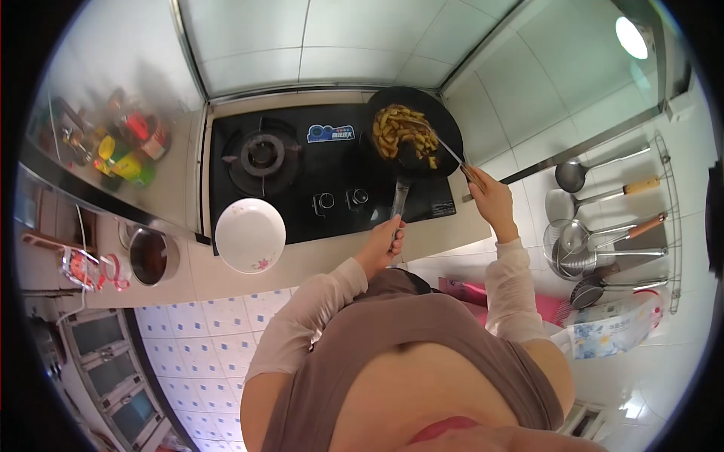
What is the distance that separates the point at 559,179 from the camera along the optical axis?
0.45 m

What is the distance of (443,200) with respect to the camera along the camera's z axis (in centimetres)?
72.0

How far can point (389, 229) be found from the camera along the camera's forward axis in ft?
1.57

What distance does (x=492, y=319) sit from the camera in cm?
38.9

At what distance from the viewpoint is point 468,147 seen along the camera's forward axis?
780 mm

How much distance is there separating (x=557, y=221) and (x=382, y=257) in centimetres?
47.9

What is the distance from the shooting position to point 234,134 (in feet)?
1.78

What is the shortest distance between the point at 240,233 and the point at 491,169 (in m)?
0.81

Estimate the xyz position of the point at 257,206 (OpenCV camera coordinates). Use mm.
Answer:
(-278, -44, 522)

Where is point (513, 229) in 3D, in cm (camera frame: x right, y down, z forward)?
(27.5, 1.0, 38.5)

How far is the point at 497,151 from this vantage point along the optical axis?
68.2cm

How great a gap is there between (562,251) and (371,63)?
30.21 inches

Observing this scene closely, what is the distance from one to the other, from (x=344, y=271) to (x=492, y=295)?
12.00 inches

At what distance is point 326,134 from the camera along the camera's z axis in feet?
2.12

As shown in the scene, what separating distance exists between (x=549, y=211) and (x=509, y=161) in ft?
0.80

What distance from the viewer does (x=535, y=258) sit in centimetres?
60.5

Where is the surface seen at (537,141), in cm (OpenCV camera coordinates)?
(51.8, -25.7, 55.1)
